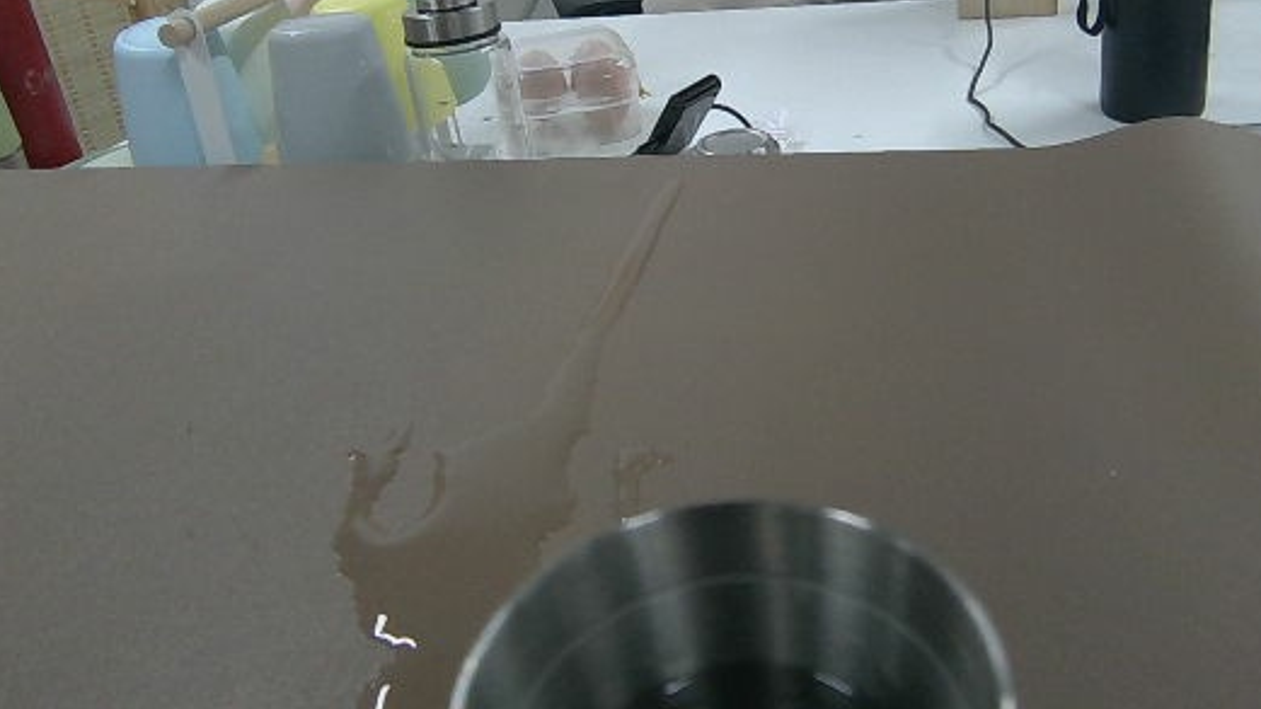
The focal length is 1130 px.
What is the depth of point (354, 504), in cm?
31.5
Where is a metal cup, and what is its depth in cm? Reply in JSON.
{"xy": [724, 644], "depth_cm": 11.5}
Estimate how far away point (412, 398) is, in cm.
36.2
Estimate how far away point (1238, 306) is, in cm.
35.9
